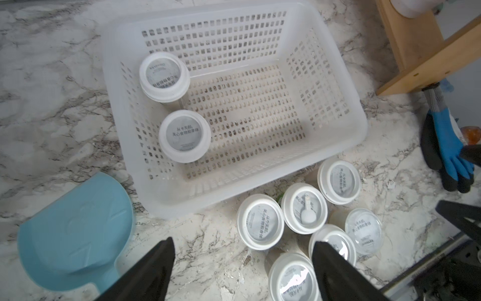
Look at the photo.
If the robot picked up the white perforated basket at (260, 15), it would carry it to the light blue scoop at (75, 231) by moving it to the left in the frame.
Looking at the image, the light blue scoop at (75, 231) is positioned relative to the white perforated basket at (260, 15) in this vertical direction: down.
